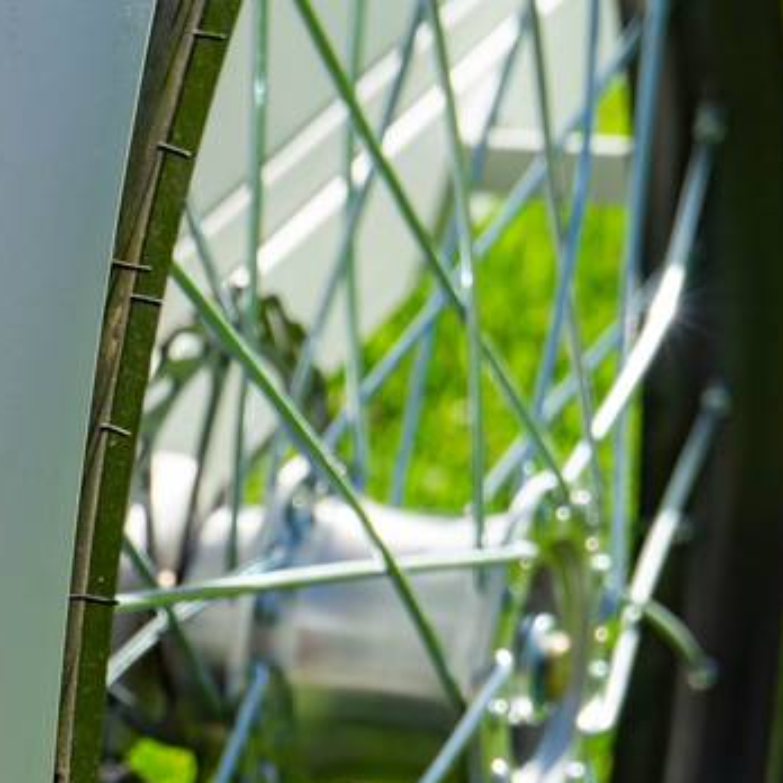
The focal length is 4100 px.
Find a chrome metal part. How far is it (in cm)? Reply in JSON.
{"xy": [354, 624], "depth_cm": 96.3}
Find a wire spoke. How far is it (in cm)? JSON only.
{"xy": [318, 464], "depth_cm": 84.8}
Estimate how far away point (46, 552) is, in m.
0.697
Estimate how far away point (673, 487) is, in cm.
115.2
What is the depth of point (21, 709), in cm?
69.8
